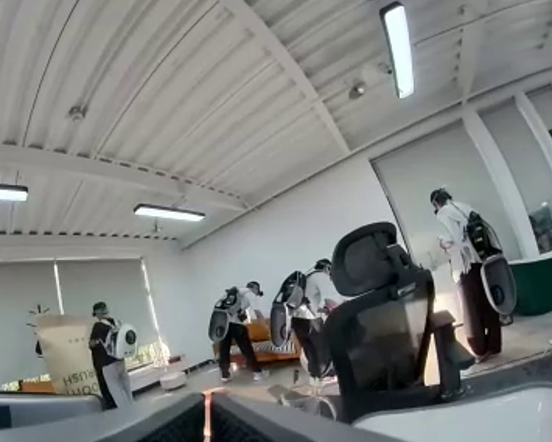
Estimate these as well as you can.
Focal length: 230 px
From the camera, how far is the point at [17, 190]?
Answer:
1.35 meters.
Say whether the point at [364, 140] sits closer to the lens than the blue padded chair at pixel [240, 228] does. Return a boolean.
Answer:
I don't see any blue padded chair in this image.
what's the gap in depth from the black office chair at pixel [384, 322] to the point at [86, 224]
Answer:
2.26 meters.
